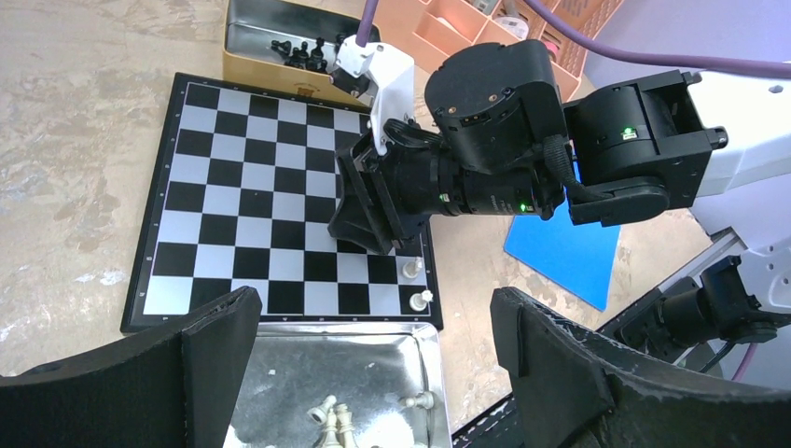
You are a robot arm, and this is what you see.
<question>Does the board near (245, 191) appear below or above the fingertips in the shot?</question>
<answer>above</answer>
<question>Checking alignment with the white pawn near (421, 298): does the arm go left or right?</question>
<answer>right</answer>
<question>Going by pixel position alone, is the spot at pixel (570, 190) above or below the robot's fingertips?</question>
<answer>above</answer>
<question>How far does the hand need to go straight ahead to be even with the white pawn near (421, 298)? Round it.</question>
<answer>approximately 0.14m</answer>
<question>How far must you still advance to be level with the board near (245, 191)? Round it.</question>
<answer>approximately 0.21m</answer>
